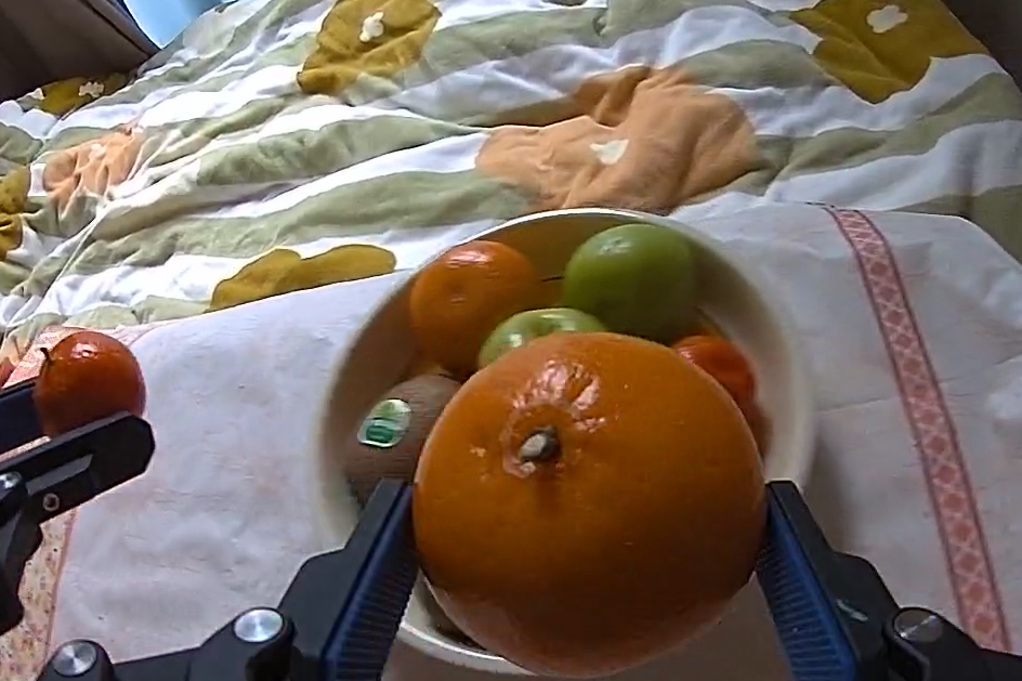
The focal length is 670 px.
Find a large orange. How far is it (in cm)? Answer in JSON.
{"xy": [585, 482], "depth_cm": 9.1}
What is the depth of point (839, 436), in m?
0.246
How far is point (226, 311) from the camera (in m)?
0.387
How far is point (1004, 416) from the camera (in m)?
0.226
